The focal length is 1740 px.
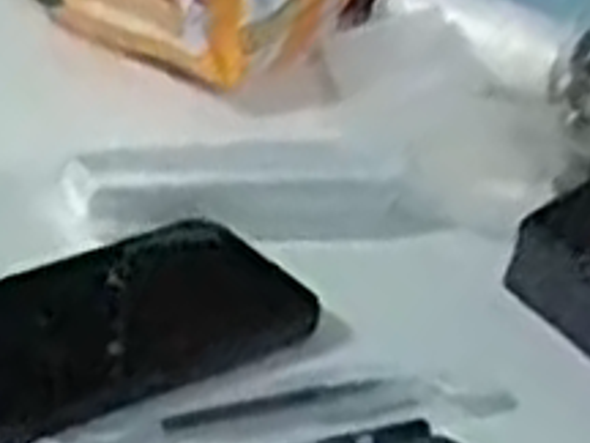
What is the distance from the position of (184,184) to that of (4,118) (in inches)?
19.67

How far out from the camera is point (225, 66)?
0.79 m

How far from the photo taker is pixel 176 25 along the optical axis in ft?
2.61

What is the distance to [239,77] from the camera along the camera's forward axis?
0.80 metres

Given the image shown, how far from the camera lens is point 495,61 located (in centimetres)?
84.5

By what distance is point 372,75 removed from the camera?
87.3 cm

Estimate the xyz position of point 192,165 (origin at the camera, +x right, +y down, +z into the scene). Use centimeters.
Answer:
(-4.1, -2.3, 70.6)

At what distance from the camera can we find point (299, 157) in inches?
28.66

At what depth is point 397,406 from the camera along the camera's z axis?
2.050ft

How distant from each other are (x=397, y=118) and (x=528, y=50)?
76 mm

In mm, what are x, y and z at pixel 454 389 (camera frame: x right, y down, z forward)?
(57, 60, 640)

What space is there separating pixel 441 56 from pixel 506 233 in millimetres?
159

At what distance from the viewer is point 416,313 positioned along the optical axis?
2.202 ft

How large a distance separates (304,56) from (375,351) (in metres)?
0.22

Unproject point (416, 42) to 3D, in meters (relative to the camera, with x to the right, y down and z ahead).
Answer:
(0.059, -0.087, 0.864)

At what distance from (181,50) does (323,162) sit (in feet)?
0.36

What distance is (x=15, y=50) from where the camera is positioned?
3.700 feet
